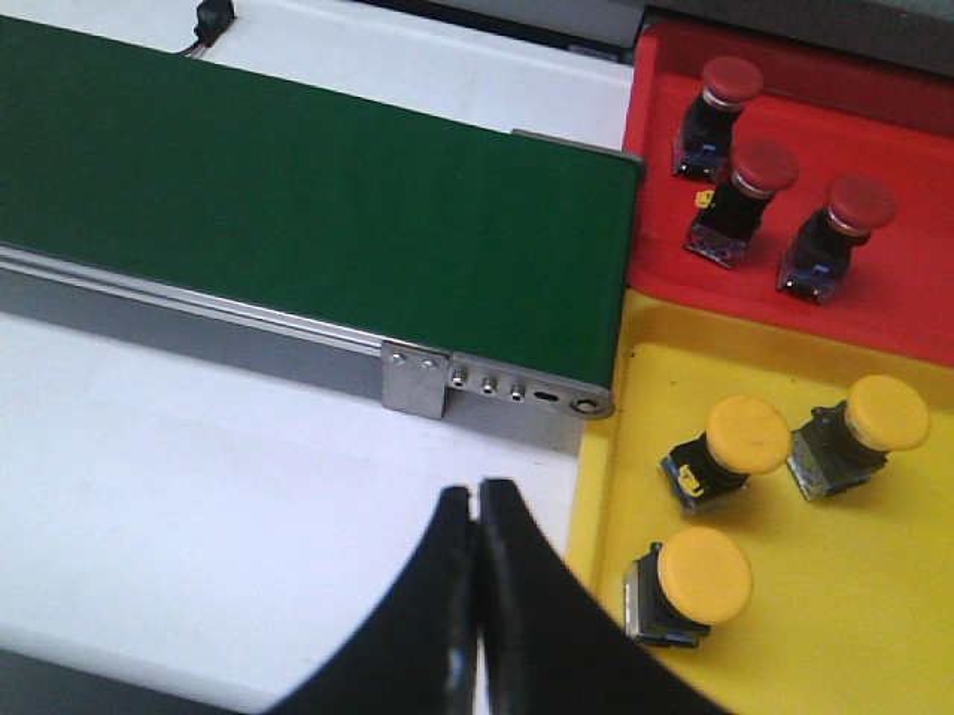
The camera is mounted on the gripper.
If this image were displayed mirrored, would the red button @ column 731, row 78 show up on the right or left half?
left
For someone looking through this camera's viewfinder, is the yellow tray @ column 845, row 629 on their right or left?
right
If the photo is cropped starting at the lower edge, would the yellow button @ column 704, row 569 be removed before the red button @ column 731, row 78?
yes
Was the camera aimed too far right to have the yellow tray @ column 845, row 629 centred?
no
